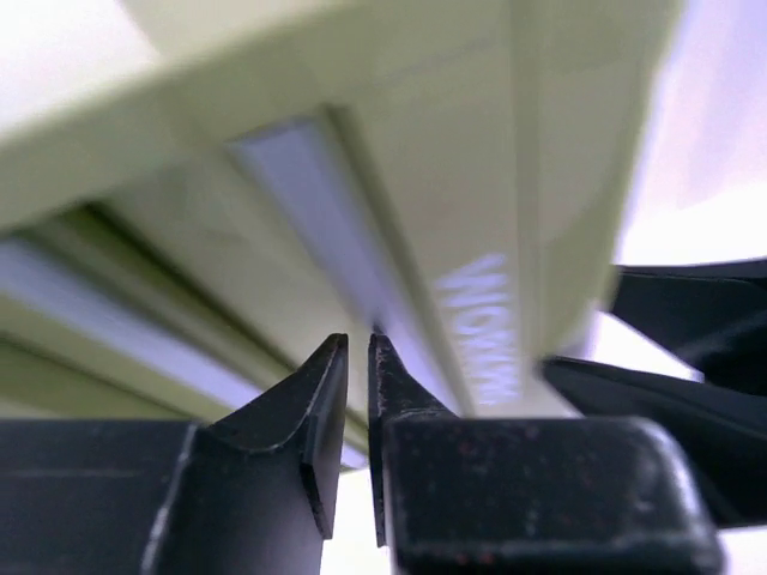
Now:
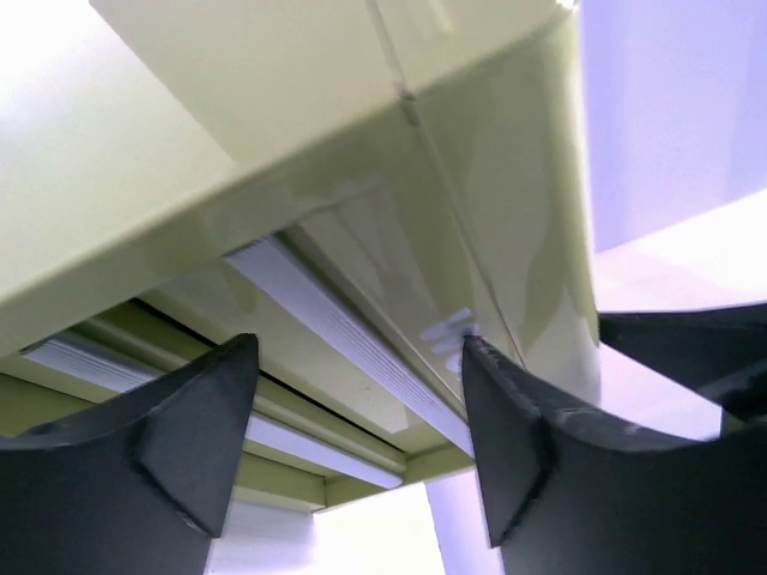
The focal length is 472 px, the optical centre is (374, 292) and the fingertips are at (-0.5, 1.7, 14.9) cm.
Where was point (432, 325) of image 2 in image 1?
[458, 267]
